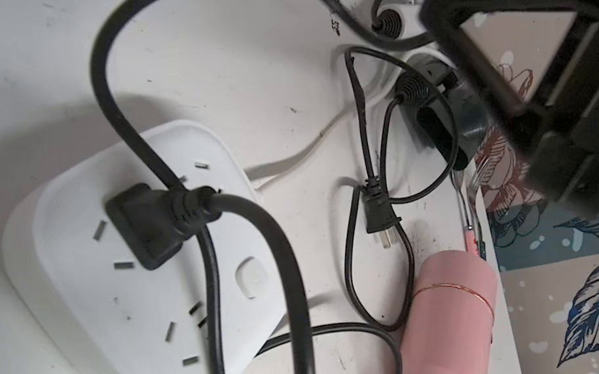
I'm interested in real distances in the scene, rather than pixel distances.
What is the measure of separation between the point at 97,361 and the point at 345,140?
0.24 m

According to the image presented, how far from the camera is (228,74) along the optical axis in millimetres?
268

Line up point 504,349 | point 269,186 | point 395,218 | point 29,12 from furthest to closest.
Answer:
1. point 504,349
2. point 395,218
3. point 269,186
4. point 29,12

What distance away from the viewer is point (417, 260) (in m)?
0.39

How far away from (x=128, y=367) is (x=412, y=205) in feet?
1.02

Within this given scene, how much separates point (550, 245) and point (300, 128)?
459 millimetres

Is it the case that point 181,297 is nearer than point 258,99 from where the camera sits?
Yes

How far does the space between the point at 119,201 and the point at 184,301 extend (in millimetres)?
42

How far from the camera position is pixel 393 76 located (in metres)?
0.43

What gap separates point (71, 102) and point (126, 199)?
0.186 feet

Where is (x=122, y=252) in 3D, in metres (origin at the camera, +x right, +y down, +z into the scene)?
(-0.061, 0.023, 0.161)

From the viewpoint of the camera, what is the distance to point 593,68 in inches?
5.75

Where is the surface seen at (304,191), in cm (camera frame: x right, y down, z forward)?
(0.5, 0.5, 29.4)

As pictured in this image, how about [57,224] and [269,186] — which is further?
[269,186]

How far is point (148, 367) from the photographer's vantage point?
15.6cm

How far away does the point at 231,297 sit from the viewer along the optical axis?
0.623ft

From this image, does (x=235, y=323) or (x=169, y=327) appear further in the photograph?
(x=235, y=323)

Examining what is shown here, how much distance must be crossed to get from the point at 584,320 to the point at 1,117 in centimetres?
65.1

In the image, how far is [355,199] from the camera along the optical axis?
0.33m

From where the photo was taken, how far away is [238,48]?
0.925ft

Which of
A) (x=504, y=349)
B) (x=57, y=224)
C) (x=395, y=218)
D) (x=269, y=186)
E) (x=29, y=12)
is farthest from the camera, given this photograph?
(x=504, y=349)

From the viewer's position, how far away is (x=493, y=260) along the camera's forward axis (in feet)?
1.82

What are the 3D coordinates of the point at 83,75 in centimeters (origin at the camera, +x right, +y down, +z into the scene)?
(-8.8, -4.1, 20.2)
